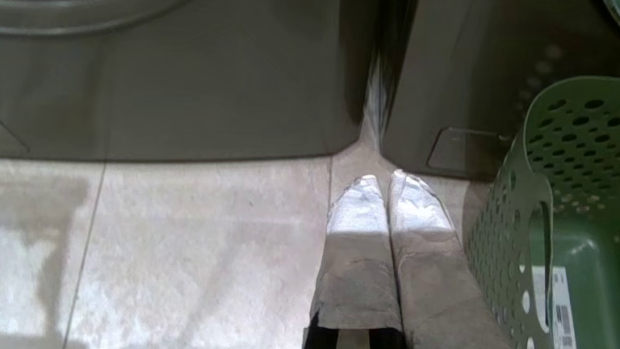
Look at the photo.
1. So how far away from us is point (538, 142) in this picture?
Approx. 56.1 centimetres.
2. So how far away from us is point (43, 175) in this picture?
Approx. 78.2 centimetres.
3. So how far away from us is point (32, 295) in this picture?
Approx. 70.1 centimetres.
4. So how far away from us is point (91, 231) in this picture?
Approx. 74.2 centimetres.
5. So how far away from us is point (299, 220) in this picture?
Approx. 74.6 centimetres.
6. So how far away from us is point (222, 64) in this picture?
Approx. 57.9 centimetres.
